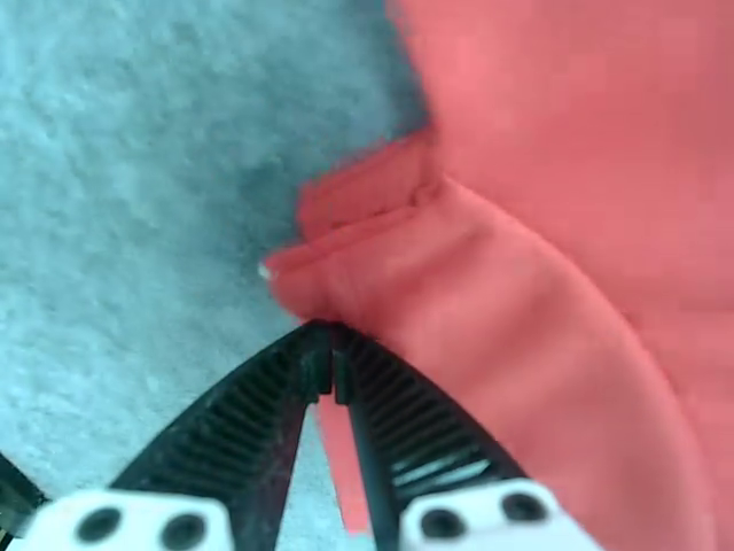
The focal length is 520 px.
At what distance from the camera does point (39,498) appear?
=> Approx. 8.7 inches
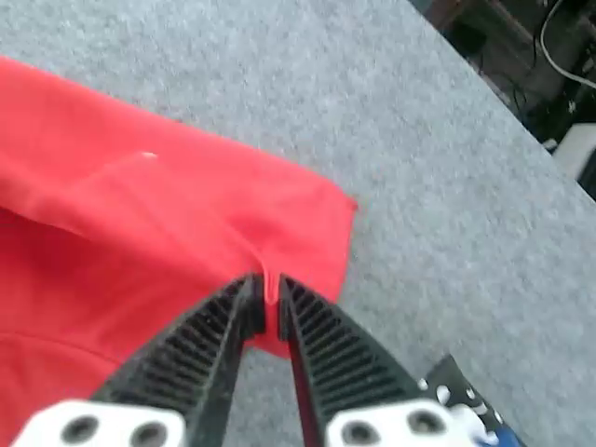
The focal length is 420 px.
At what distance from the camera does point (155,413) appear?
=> Approx. 2.9 inches
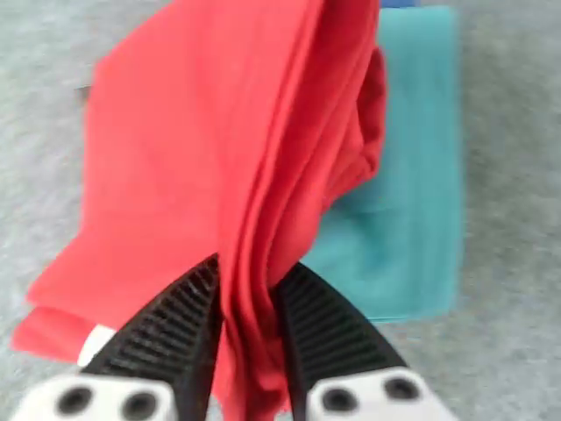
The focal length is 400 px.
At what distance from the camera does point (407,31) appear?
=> Approx. 7.6 inches
